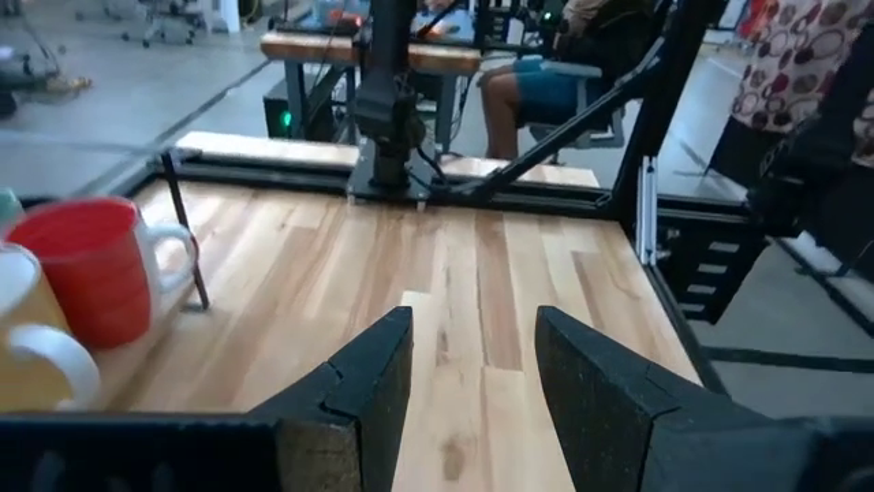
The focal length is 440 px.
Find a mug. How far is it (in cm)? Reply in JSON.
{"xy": [86, 234], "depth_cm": 36.4}
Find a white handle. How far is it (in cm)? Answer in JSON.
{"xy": [37, 340], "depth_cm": 24.3}
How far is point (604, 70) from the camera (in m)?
1.89
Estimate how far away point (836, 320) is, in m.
1.90
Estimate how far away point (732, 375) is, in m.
1.59
